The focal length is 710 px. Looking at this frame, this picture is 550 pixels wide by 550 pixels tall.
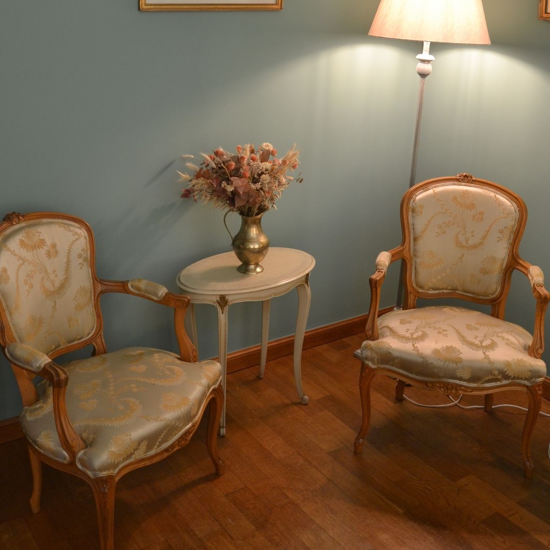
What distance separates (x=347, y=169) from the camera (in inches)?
139

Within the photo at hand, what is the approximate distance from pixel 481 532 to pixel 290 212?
162 centimetres

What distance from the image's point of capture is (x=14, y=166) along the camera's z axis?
101 inches

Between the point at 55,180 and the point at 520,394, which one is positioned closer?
the point at 55,180

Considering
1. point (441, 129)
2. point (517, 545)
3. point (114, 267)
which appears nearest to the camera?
point (517, 545)

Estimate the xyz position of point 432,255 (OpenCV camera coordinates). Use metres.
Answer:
(0.67, -0.08, 3.07)

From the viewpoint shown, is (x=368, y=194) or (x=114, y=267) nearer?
(x=114, y=267)

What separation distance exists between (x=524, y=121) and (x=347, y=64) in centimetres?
84

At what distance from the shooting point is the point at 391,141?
3628 millimetres

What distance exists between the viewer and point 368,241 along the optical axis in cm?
374

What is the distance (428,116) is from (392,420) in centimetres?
156

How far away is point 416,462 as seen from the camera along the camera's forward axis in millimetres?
2849

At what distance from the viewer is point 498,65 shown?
3.28 m

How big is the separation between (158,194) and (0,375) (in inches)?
37.4

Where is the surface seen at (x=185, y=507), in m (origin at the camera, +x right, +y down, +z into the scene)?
(-0.32, 0.84, 2.56)

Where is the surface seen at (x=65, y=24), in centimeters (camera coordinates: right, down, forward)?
(-75, -89, 251)

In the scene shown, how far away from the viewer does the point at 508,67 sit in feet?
10.6

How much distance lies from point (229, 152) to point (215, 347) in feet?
3.01

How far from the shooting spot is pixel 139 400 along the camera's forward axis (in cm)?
232

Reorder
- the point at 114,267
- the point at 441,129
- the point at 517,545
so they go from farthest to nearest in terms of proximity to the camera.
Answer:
the point at 441,129 → the point at 114,267 → the point at 517,545

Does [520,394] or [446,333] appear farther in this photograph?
[520,394]

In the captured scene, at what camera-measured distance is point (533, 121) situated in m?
3.19

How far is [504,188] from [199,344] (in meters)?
1.50
